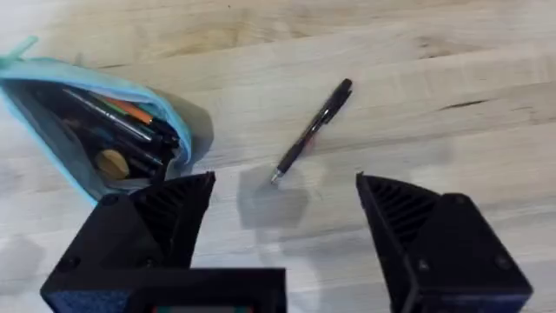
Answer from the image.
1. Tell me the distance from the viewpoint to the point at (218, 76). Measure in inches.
Approximately 14.5 inches.
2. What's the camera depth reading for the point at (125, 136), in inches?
Close to 13.0 inches.
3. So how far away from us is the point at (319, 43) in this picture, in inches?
The point at (319, 43) sits about 14.4 inches away.
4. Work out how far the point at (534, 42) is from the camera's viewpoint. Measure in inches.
Roughly 14.0 inches.
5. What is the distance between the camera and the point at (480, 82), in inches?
14.0 inches from the camera.
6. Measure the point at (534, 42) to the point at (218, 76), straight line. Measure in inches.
I'd say 14.1 inches.
